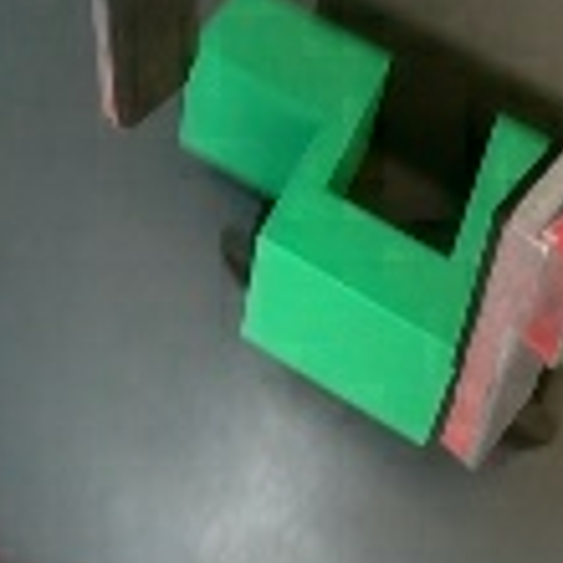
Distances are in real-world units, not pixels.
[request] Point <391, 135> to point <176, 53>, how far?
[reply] About 155 mm apart.
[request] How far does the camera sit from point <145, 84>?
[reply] Maybe 171 mm.
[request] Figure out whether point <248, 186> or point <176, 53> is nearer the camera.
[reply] Point <176, 53> is nearer.
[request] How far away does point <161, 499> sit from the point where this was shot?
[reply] About 311 mm.
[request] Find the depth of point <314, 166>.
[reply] The depth is 253 mm.
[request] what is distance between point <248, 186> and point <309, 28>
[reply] My estimate is 55 mm.
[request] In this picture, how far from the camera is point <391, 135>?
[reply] About 316 mm.
